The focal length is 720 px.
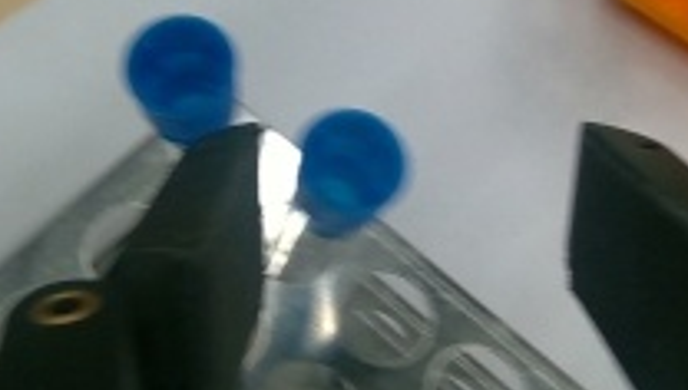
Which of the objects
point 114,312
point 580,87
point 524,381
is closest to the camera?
point 114,312

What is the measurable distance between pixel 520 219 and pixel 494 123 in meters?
0.036

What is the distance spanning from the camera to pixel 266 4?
26.1 centimetres

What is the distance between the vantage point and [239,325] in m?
0.086

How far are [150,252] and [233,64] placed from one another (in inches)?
1.67

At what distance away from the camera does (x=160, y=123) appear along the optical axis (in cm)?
10.6

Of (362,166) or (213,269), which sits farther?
(362,166)

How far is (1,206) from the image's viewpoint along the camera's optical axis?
0.733 feet

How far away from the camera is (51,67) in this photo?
24.3cm

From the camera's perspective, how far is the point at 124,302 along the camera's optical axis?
7.0 centimetres

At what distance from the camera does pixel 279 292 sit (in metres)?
0.146

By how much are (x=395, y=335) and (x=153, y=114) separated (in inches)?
2.65

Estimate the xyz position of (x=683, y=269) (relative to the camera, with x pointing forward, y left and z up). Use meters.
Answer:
(0.076, -0.036, -0.008)

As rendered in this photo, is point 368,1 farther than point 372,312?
Yes

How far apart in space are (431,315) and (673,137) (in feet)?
0.496

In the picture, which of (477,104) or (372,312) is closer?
(372,312)

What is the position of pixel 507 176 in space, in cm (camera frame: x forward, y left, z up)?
(24.1, -5.5, 0.6)

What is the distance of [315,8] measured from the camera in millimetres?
262

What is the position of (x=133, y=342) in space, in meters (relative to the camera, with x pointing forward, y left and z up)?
(0.069, 0.020, -0.014)

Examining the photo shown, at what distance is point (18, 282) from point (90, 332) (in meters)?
0.089

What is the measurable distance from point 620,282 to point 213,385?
0.051 meters

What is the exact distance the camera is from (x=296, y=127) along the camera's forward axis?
9.54 inches

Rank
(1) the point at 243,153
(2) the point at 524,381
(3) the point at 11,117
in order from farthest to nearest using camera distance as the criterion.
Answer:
(3) the point at 11,117 > (2) the point at 524,381 > (1) the point at 243,153
